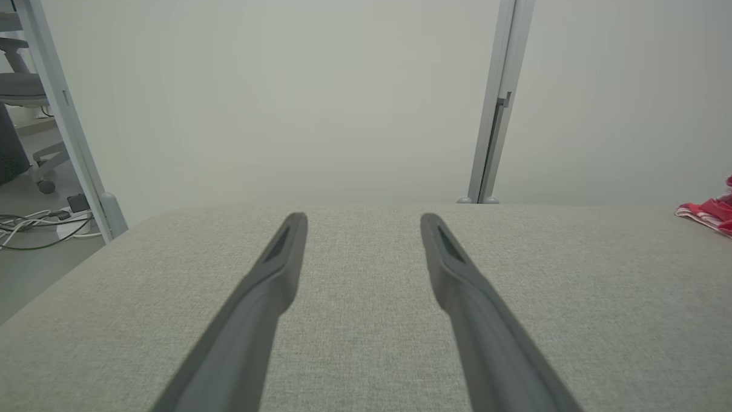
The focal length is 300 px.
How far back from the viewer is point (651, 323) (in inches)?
9.55

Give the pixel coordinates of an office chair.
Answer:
[9, 89]

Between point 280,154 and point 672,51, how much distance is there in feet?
3.010

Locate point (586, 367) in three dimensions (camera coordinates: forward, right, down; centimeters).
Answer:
(21.2, 16.2, 11.9)

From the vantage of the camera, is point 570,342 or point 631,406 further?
point 570,342

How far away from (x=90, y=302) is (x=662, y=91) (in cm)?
106.7

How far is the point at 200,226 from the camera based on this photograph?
1.384 feet

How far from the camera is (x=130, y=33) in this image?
0.629 m

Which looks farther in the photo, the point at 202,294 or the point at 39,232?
the point at 39,232

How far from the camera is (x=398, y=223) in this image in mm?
404

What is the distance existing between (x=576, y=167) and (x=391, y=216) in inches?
23.27

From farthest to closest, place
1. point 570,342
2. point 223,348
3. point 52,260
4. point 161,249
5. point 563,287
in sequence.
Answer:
point 52,260
point 161,249
point 563,287
point 570,342
point 223,348

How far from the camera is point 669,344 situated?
0.736 ft

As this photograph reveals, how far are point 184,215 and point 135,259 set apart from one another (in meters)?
0.128

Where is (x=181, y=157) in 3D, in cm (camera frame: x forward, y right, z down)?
(76.4, -47.7, -12.6)

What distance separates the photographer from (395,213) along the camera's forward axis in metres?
0.438

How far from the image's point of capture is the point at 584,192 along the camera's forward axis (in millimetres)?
760

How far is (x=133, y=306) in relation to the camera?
279 millimetres
